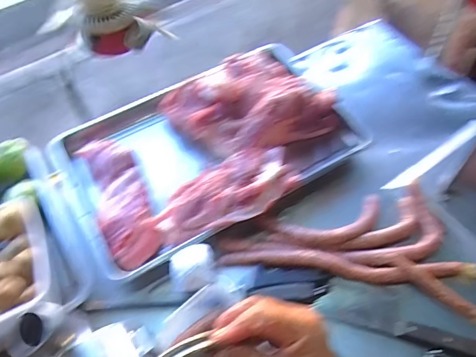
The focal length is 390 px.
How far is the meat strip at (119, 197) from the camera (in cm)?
76.5
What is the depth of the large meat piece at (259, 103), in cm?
84.8
